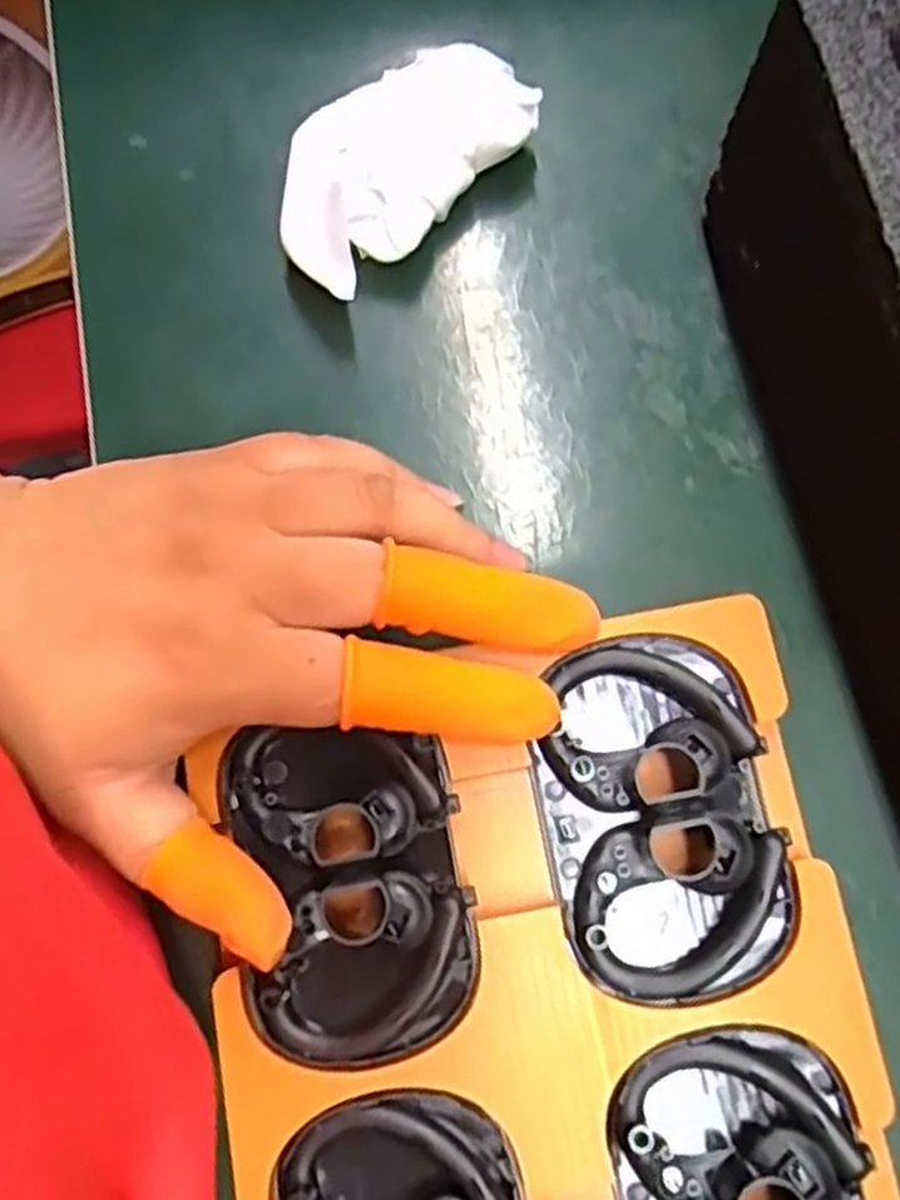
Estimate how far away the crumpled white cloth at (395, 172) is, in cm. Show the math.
Opposite edges: (287, 256), (494, 54)
True size ≈ 8.7 cm
Size in the image = √((494 − 287)² + (256 − 54)²) = 289 px
Focal length ≈ 950 px
Depth = focal length × true size / size in the image = 950 × 8.7 / 289 = 28.6 cm
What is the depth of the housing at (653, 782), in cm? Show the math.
Opposite edges: (624, 641), (699, 1001)
True size ≈ 9.3 cm
Size in the image = √((699 − 624)² + (1001 − 641)²) = 368 px
Depth = focal length × true size / size in the image = 950 × 9.3 / 368 = 24.0 cm
